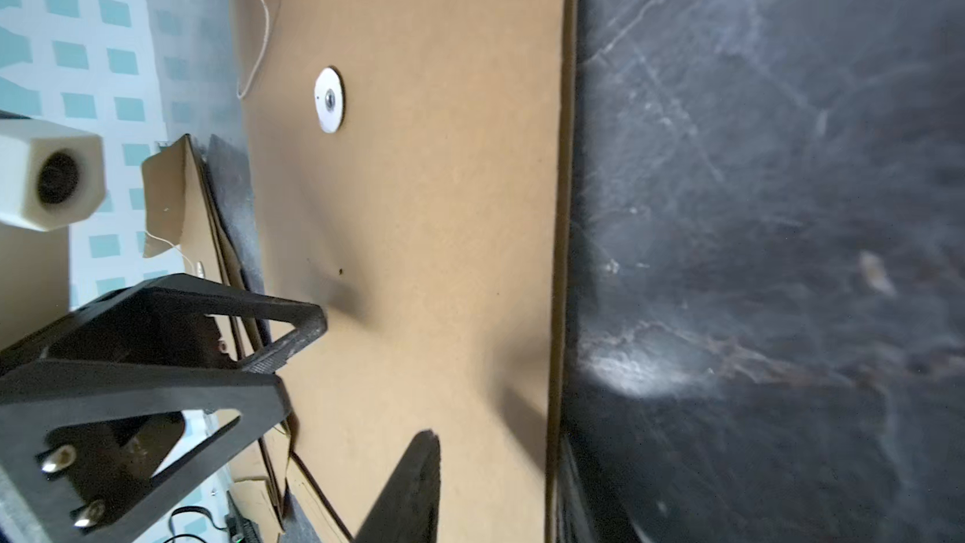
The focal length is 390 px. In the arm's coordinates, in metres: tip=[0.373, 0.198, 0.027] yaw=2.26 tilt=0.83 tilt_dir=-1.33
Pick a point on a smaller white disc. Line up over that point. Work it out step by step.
Smaller white disc: at (328, 83)
Going straight down, the gripper lands at: (529, 442)
Error right in the picture ≈ -0.101 m
Error up in the picture ≈ 0.100 m
Picture right, in the arm's axes = (cos(yaw), sin(yaw)) = (cos(2.26), sin(2.26)) = (-0.636, 0.772)
Picture up, in the arm's axes = (-sin(yaw), cos(yaw)) = (-0.772, -0.636)
Move = error right × picture right + error up × picture up = -0.101 × (-0.636, 0.772) + 0.100 × (-0.772, -0.636) = (-0.013, -0.142) m
Goal = tip + move = (0.373, 0.198) + (-0.013, -0.142) = (0.360, 0.056) m
Distance to move = √((-0.013)² + (-0.142)²) = 0.143 m
Lined up to begin with (within 0.02 m)? 0.143 ≥ 0.02, so no
